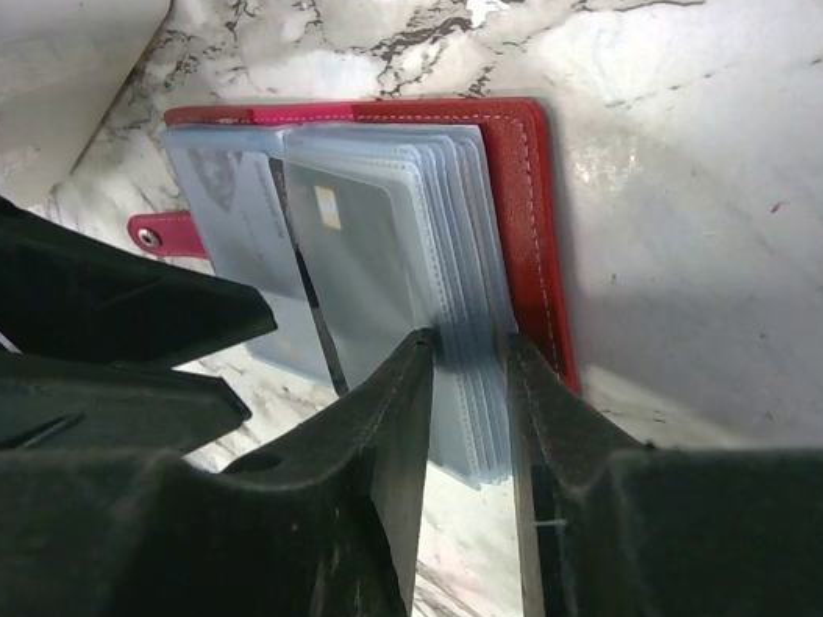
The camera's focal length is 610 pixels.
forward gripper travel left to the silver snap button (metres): 0.097
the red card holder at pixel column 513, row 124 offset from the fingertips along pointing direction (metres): 0.022
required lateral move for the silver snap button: left
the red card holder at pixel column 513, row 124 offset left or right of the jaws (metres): right by 0.010
